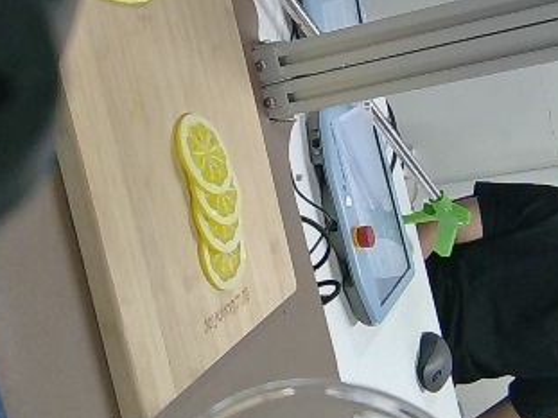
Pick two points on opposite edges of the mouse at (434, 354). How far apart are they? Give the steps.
True size ~ 9.2 cm
Endpoints: (434, 332), (434, 391)
Size in pixels = 391 - 332 = 59 px
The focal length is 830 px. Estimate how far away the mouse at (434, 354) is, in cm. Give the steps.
Distance = focal length * true size / size in pixels = 830 * 9.2 / 59 = 129.4 cm
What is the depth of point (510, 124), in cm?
252.6
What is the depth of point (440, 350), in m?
1.328
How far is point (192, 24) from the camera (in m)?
0.601
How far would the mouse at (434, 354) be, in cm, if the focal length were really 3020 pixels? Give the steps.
Distance = focal length * true size / size in pixels = 3020 * 9.2 / 59 = 470.9 cm
